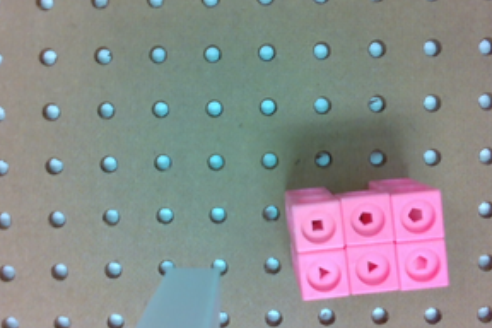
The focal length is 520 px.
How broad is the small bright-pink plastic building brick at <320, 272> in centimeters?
2.0cm
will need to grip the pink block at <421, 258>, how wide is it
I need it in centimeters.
1.9cm
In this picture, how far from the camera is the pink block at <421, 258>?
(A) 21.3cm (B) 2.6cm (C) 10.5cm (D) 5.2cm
A
